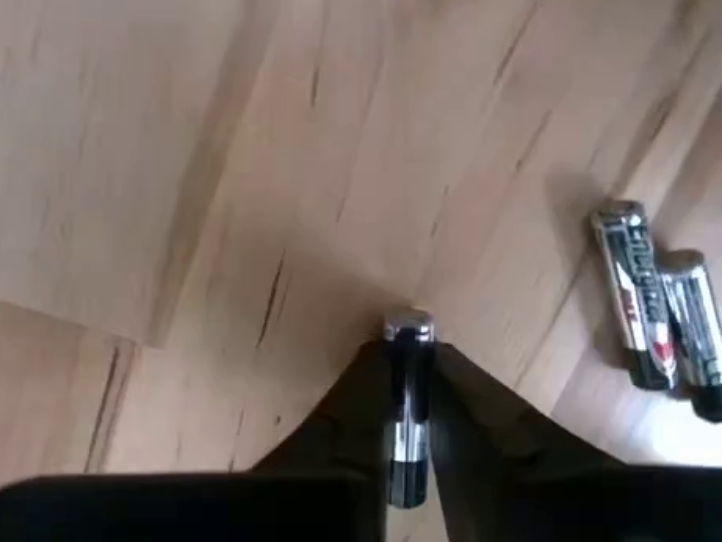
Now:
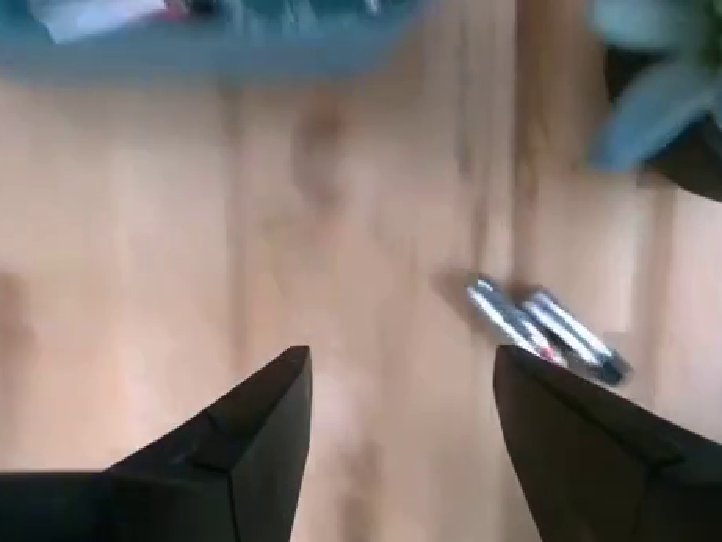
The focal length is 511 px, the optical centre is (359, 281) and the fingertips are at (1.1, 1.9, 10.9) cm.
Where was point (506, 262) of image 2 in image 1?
[660, 201]
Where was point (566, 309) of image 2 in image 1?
[713, 297]
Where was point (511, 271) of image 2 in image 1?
[656, 217]
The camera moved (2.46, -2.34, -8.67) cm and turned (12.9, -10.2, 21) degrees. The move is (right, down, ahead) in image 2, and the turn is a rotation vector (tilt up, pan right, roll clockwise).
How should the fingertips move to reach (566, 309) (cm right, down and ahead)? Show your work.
Match in image 1: (713, 297)
Lens distortion: small
Corrected for the turn = (713, 297) rotated by (-12.9, 10.2, -21) degrees = (869, 254)
Parallax in x = 869 - 566 = 303 px
Pixels from centre = 869 - 359 = 510 px
Depth = (focal length · move right - pixels from centre · move ahead) / parallax = (511 · 2.46 - 510 · (-8.67)) / 303 = (1257.06 - (-4421.7)) / 303 = 5678.76 / 303 = 18.7 cm
Right of the camera = (x - centre x) · depth / focal length = (566 - 359) · 18.7 / 511 = 7.6 cm
Down from the camera = (y - centre y) · depth / focal length = (309 - 281) · 18.7 / 511 = 1.0 cm
From the fingertips = (right, down, depth) - fingertips = (7.6, 1.0, 18.7) - (1.1, 1.9, 10.9) = (6.5, -0.9, 7.8) cm
Would closing now pinch that exact spot? no
